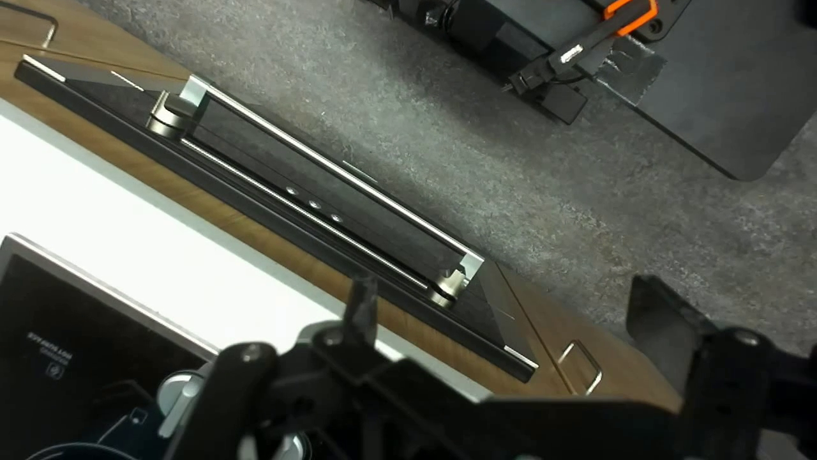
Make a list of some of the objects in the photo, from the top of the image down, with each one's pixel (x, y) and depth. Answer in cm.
- wooden cabinet: [80, 32]; 78.0 cm
- wooden cabinet: [588, 357]; 63.2 cm
- black glass cooktop: [83, 369]; 34.5 cm

